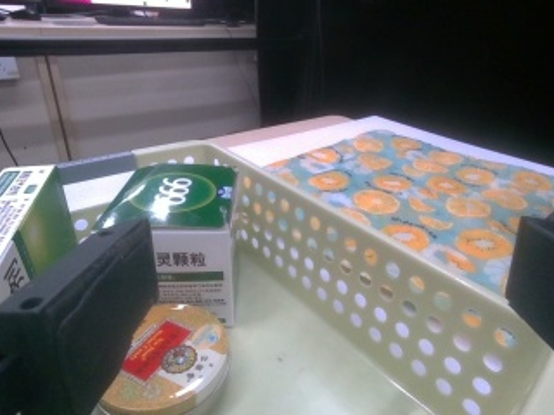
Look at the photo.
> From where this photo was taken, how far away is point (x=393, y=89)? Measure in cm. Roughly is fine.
108 cm
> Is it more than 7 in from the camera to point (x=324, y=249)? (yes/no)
yes
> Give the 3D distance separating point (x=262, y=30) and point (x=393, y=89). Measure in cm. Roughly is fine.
65 cm
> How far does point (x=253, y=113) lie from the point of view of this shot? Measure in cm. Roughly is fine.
201 cm
